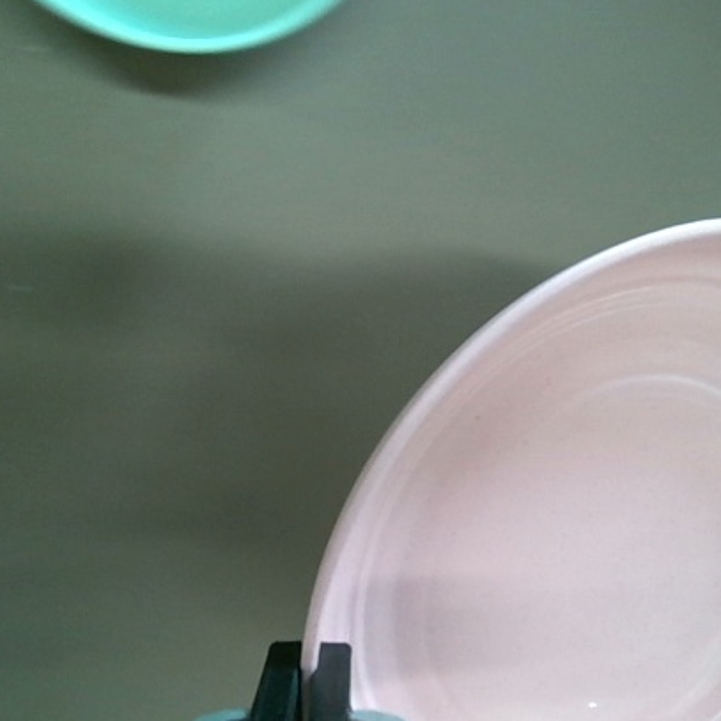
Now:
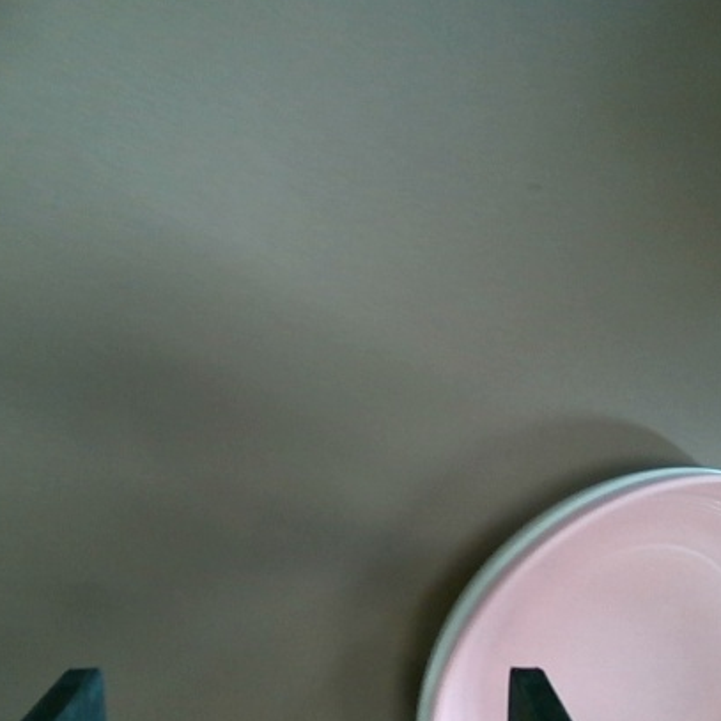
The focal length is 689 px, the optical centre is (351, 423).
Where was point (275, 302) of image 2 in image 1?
[610, 116]
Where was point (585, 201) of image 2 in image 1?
out of view
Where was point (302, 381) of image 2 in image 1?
[639, 173]
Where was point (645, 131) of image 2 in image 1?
out of view
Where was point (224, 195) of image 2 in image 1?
[561, 44]
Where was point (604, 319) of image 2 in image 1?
out of view
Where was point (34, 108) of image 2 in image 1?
[425, 27]
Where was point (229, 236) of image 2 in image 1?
[570, 75]
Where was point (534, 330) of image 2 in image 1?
out of view
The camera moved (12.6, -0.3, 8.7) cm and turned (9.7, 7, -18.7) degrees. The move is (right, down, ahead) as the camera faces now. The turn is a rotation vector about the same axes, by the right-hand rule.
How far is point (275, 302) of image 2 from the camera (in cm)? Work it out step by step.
Match in image 1: (610, 116)
Lens distortion: small
With the camera's turn undone = (610, 116) rotated by (-9.7, -7, 18.7) degrees = (568, 331)
Shift in x = 568 − 275 = 293 px
Pixels from centre = 568 − 351 = 217 px
Depth = (focal length × move right − pixels from centre × move ahead) / shift = (689 × 12.6 − 217 × 8.7) / 293 = (8681.4 − 1887.9) / 293 = 6793.5 / 293 = 23.2 cm
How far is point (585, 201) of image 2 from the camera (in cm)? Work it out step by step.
Match in image 1: out of view, so can't triangulate
Estimated depth ≈ 24.6 cm
